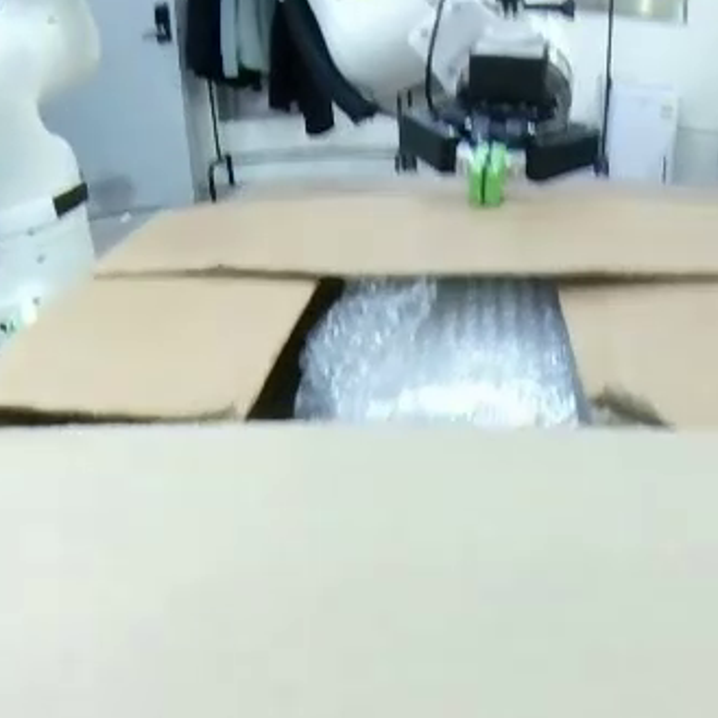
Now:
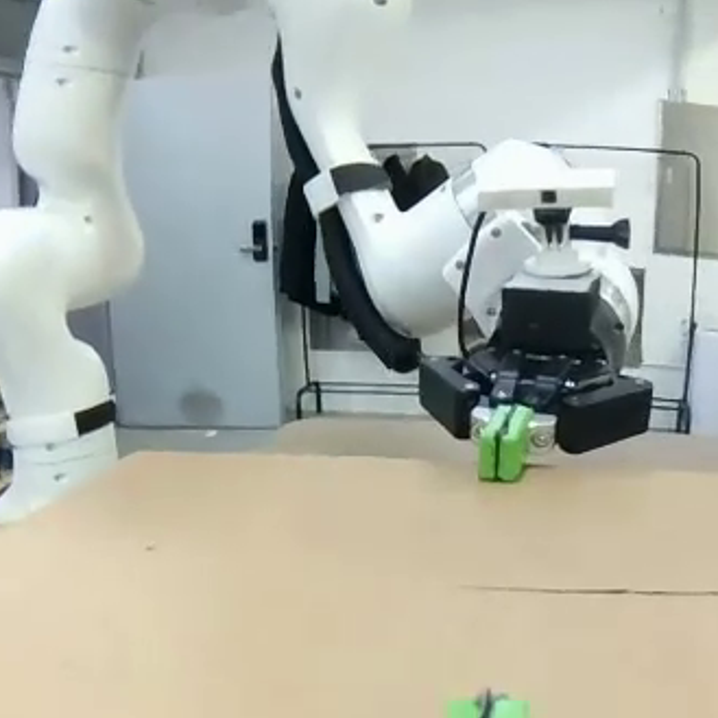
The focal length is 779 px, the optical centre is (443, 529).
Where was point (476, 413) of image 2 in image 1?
[460, 153]
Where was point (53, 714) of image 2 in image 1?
[219, 370]
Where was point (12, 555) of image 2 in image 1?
[109, 287]
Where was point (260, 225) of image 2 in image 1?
[163, 9]
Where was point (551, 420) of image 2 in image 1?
[521, 157]
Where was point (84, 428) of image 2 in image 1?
[61, 211]
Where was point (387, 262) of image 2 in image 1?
[350, 34]
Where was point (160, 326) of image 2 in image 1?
[66, 119]
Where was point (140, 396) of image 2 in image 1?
hidden
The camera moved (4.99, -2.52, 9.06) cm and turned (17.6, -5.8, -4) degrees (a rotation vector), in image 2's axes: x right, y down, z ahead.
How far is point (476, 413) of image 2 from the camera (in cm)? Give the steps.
Same point in image 1: (460, 153)
Lens distortion: too large to triangulate
Estimated depth ≈ 36.2 cm
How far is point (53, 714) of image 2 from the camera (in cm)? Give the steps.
Same point in image 1: (219, 370)
Lens distortion: too large to triangulate
Estimated depth ≈ 17.7 cm
